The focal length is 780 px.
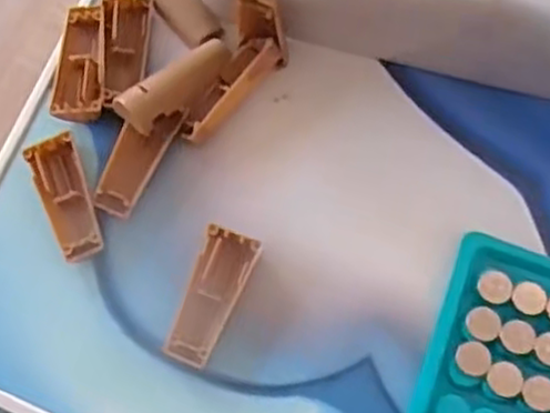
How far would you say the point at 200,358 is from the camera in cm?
28.0

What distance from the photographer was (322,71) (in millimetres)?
317

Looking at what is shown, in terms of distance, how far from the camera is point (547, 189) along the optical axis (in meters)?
0.302

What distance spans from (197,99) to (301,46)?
49 mm

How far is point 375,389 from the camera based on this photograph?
0.283 m

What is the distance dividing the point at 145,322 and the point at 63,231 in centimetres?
4.7

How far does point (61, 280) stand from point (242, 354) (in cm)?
7.5

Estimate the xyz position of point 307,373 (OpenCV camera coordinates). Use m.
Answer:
(0.011, 0.059, 0.284)

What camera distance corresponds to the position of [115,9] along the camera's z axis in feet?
1.032

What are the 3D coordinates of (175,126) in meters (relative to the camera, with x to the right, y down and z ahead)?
(-0.039, -0.032, 0.302)

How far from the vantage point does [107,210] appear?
0.979ft

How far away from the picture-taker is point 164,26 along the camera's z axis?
32.3 cm

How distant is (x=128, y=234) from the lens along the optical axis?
0.300m

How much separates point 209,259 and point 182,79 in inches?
2.80

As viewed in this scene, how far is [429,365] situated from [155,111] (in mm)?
135

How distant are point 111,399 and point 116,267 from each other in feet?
0.160

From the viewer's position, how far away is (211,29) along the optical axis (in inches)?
12.55

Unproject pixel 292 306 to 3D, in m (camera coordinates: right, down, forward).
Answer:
(0.006, 0.036, 0.291)
